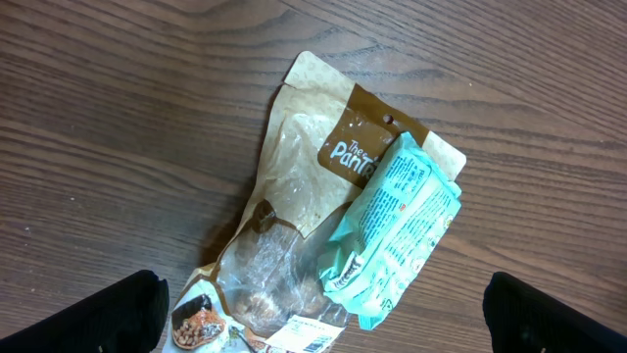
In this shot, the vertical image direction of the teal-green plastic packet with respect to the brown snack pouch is up.
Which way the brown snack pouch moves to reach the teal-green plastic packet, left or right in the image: right.
